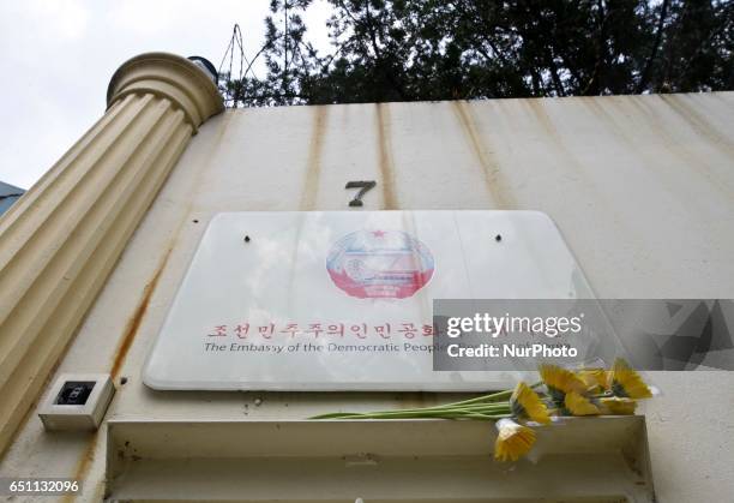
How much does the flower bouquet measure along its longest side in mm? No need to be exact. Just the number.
483
